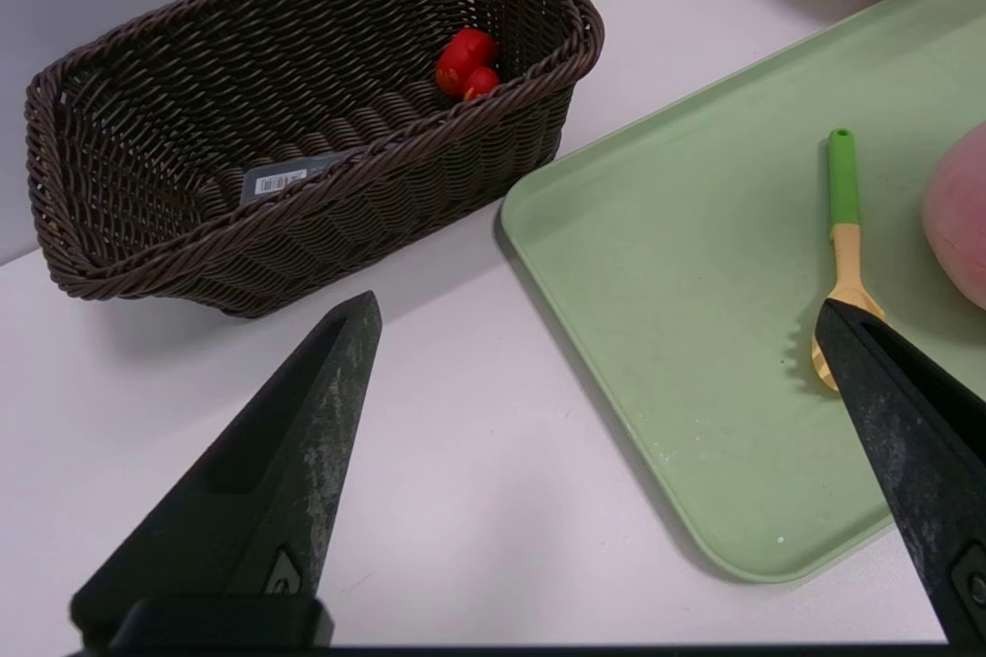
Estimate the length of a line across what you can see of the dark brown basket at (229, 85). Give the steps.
True span ≈ 28.2 cm
Opposite edges: (28, 158), (550, 158)
Span in pixels = 550 − 28 = 522 px
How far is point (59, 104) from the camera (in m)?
0.337
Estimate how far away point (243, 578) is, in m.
0.065
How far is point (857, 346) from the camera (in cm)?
10.6
